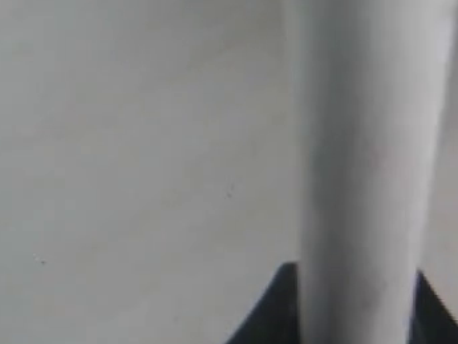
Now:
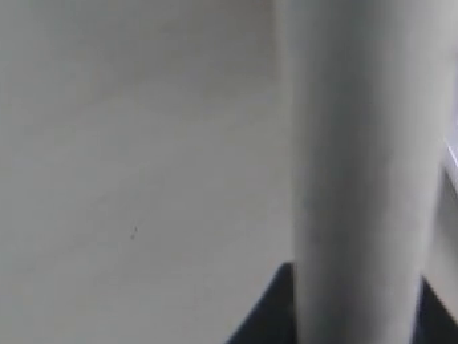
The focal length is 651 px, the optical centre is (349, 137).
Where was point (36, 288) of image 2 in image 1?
[140, 242]
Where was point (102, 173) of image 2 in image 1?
[202, 134]
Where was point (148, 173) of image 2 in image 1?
[243, 134]
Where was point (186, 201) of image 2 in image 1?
[279, 162]
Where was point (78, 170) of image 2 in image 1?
[180, 131]
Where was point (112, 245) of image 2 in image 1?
[209, 202]
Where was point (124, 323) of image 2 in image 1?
[219, 278]
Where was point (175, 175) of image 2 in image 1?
[270, 137]
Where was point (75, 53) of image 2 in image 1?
[178, 19]
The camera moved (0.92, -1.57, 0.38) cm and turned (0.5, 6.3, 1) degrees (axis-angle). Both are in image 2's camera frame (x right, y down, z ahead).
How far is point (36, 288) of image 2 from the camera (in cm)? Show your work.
Match in image 1: (140, 242)
Lens distortion: small
Corrected for the turn = (140, 242) rotated by (-0.5, -6.3, -1) degrees = (59, 257)
Parallax in y = 257 - 288 = -31 px
Pixels from centre = 257 - 137 = 120 px
Depth = (focal length * move down - pixels from centre * move ahead) / parallax = (651 * (-1.57) - 120 * 0.38) / (-31) = (-1022.07 - 45.6) / (-31) = -1067.67 / (-31) = 34.4 cm
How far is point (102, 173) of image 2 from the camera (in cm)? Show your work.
Match in image 1: (202, 134)
Lens distortion: small
Corrected for the turn = (202, 134) rotated by (-0.5, -6.3, -1) degrees = (125, 143)
Parallax in y = 143 - 173 = -30 px
Pixels from centre = 143 - 137 = 6 px
Depth = (focal length * move down - pixels from centre * move ahead) / parallax = (651 * (-1.57) - 6 * 0.38) / (-30) = (-1022.07 - 2.28) / (-30) = -1024.35 / (-30) = 34.1 cm
